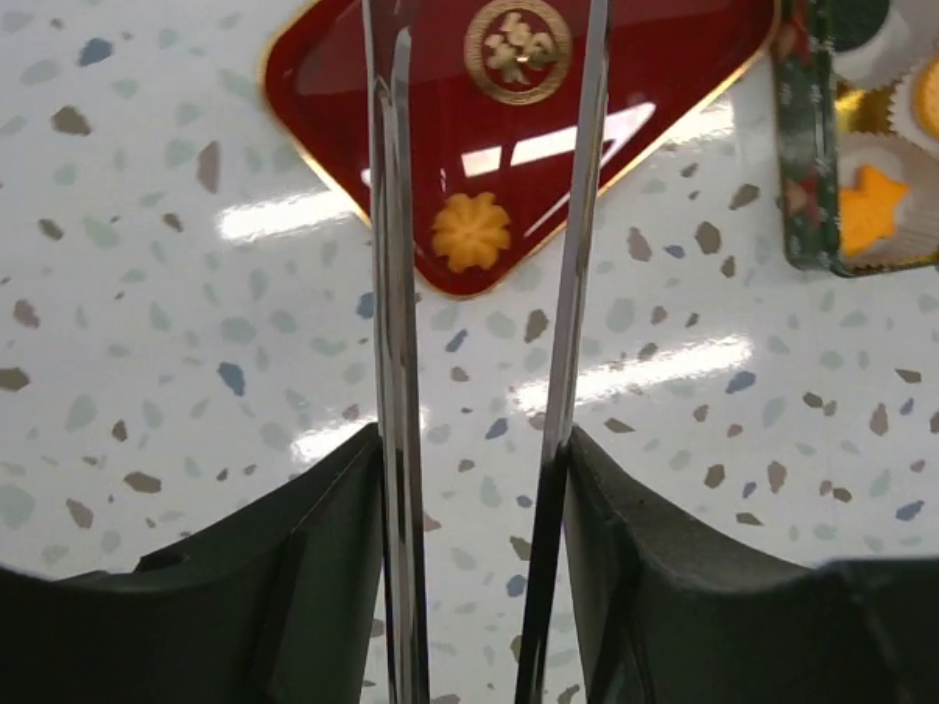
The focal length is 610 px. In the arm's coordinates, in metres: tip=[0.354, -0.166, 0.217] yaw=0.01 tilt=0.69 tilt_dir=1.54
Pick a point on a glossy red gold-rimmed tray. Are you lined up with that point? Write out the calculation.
Glossy red gold-rimmed tray: at (670, 35)
Spot straight below the gripper: (477, 325)
Gap right in the picture ≈ 0.104 m
Gap up in the picture ≈ 0.159 m
Picture right, in the arm's axes = (cos(yaw), sin(yaw)) = (cos(0.01), sin(0.01)) = (1.000, 0.010)
Picture up, in the arm's axes = (-sin(yaw), cos(yaw)) = (-0.010, 1.000)
Move = gap right × picture right + gap up × picture up = 0.104 × (1.000, 0.010) + 0.159 × (-0.010, 1.000) = (0.102, 0.160) m
New position = tip + move = (0.354, -0.166) + (0.102, 0.160) = (0.456, -0.006) m
Distance to move = √(0.102² + 0.160²) = 0.190 m
Lined up (within 0.02 m)? 0.190 ≥ 0.02, so no
